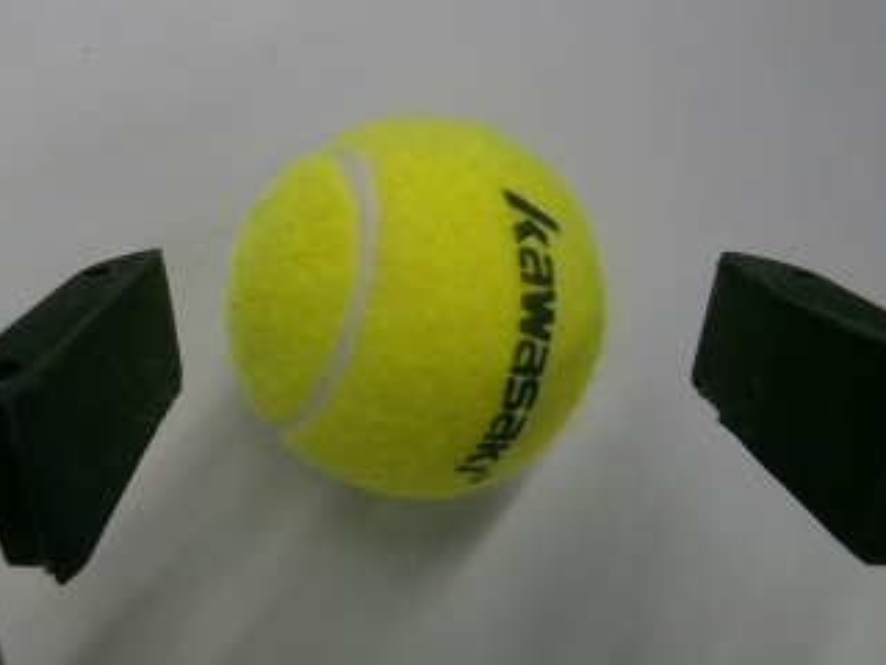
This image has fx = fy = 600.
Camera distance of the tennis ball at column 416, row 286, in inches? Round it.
3 in
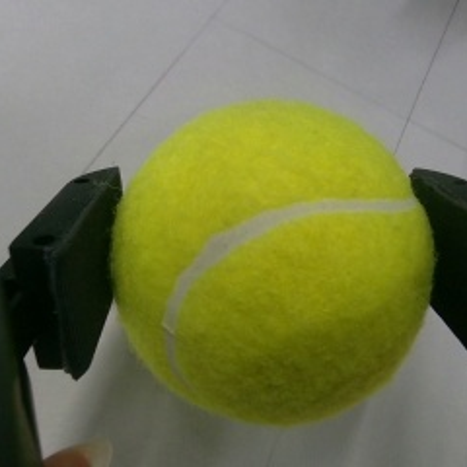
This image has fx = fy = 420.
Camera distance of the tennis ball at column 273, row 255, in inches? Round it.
3 in
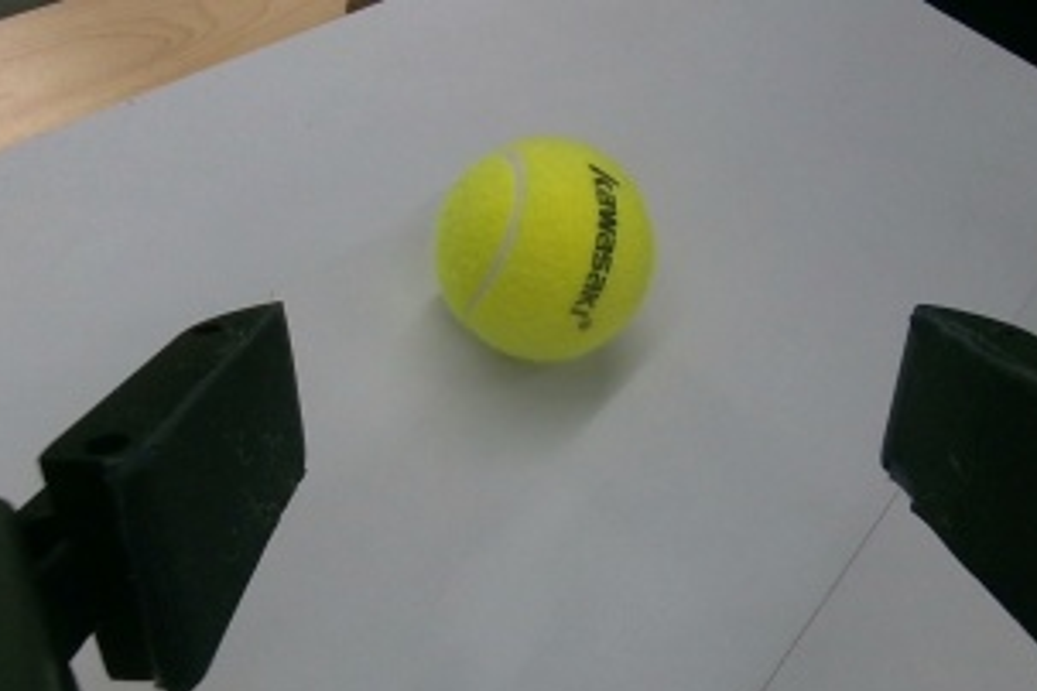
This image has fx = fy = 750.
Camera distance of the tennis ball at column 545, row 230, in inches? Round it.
8 in
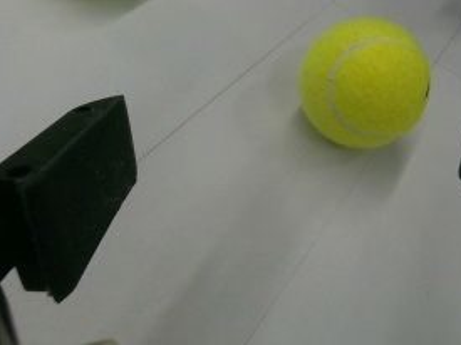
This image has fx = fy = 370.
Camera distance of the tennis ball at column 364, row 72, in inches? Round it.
6 in
